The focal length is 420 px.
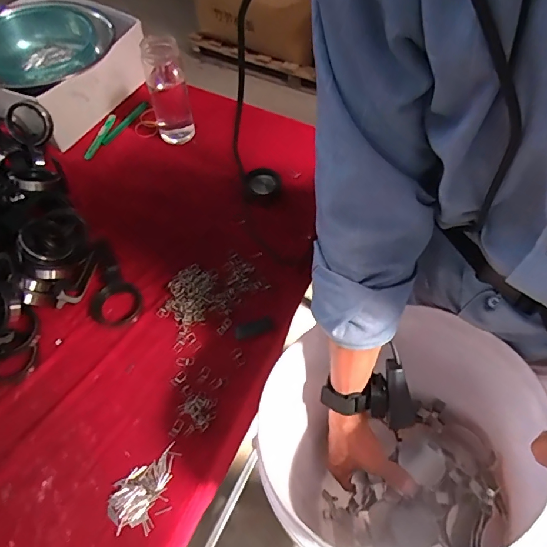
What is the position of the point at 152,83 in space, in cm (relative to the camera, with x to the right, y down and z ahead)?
(-20.6, -32.5, 71.3)

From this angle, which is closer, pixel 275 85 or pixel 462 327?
pixel 462 327

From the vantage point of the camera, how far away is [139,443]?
0.54 meters

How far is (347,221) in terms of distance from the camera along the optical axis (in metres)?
0.33

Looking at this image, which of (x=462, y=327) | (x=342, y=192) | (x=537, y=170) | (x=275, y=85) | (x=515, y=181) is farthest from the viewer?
(x=275, y=85)

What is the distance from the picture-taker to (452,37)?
197 millimetres

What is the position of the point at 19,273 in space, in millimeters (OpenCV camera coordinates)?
(-354, 0, 582)

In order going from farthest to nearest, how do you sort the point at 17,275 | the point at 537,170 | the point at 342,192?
1. the point at 17,275
2. the point at 342,192
3. the point at 537,170

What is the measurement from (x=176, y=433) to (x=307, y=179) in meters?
0.49

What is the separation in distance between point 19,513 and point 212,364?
28.4 cm

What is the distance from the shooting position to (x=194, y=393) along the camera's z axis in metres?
0.57

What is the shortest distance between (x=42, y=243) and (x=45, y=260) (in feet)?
0.17

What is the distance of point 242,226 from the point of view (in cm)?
71.5

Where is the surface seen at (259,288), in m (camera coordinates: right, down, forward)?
(-0.022, 0.024, 0.656)

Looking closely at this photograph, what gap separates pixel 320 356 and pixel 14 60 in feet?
2.51

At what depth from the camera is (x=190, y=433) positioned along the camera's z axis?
54.4cm

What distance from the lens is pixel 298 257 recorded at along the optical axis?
681 millimetres

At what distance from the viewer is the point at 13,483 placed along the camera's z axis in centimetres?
51.6

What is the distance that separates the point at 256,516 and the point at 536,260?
105.0cm

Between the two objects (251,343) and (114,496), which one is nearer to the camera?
(114,496)

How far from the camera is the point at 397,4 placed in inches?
7.98

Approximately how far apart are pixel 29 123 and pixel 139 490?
606mm

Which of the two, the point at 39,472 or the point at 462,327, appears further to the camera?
the point at 39,472
